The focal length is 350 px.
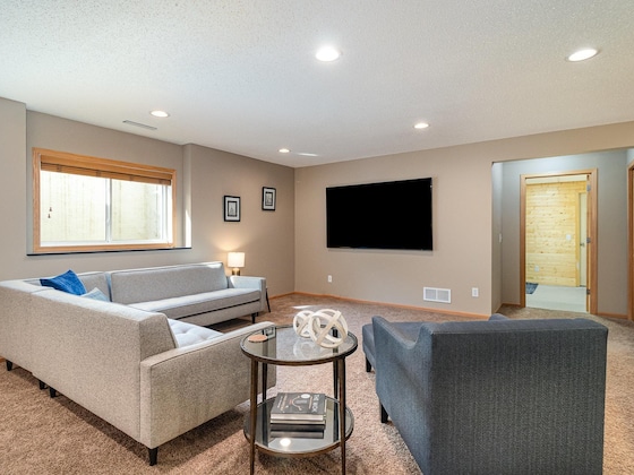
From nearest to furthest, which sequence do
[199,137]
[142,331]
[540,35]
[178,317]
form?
[142,331], [540,35], [178,317], [199,137]

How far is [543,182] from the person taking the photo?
7.56 m

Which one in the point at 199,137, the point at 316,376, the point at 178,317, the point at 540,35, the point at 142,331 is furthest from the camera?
the point at 199,137

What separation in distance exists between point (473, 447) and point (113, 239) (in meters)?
4.13

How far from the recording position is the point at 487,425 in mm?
1378

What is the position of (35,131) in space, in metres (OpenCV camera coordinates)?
(-2.74, -1.03, 3.36)

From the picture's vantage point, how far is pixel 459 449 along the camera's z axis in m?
1.38

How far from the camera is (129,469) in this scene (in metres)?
1.66

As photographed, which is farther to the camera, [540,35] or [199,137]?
[199,137]

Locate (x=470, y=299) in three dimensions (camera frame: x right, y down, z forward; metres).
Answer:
(2.04, 0.82, 4.68)

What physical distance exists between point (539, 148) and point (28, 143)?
17.9ft

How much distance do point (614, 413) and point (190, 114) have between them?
4101 millimetres

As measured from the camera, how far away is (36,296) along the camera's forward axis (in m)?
2.35

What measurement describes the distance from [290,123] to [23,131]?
2.48 m

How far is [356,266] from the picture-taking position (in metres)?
5.69

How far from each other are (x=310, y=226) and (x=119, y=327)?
4583 mm

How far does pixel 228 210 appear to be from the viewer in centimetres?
506

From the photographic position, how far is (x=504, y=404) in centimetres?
137

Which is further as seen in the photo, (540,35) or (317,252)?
(317,252)

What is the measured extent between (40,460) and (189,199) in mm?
3289

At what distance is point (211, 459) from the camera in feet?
5.75

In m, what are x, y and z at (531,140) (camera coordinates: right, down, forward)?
(2.56, -1.16, 4.20)

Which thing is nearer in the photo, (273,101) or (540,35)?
(540,35)
